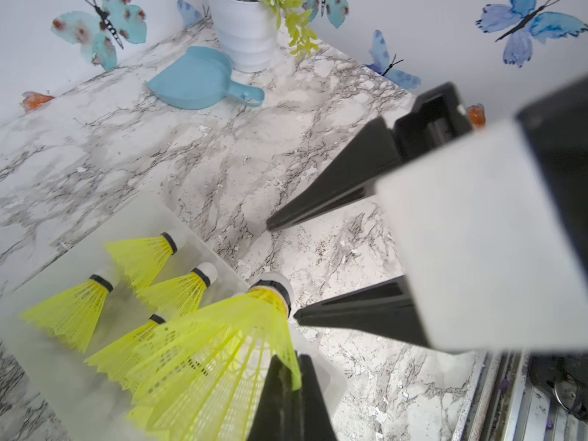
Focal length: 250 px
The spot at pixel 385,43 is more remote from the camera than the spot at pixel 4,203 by 234 mm.
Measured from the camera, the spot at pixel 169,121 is 395 mm away.
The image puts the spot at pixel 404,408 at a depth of 276 mm.
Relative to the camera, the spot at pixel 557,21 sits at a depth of 384 mm.
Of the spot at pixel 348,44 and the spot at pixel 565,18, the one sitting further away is the spot at pixel 348,44.
